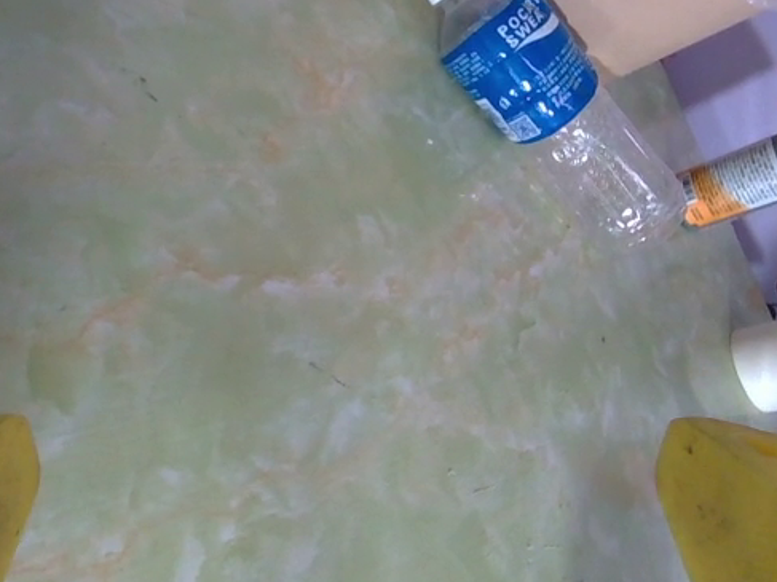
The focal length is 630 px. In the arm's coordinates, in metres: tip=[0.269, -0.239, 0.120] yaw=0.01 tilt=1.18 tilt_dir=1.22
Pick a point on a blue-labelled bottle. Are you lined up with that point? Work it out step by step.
Blue-labelled bottle: pixel (530, 78)
Going straight down, the gripper lands at: (88, 478)
Gap right in the image ≈ 0.166 m
Gap up in the image ≈ 0.204 m
Image right, in the arm's axes = (cos(yaw), sin(yaw)) = (cos(0.01), sin(0.01)) = (1.000, 0.010)
Image up, in the arm's axes = (-sin(yaw), cos(yaw)) = (-0.010, 1.000)
Move = gap right · image right + gap up · image up = 0.166 · (1.000, 0.010) + 0.204 · (-0.010, 1.000) = (0.164, 0.206) m
Target = tip + move = (0.269, -0.239) + (0.164, 0.206) = (0.433, -0.033) m
Distance to move = √(0.164² + 0.206²) = 0.263 m
Lined up (within 0.02 m)? 0.263 ≥ 0.02, so no
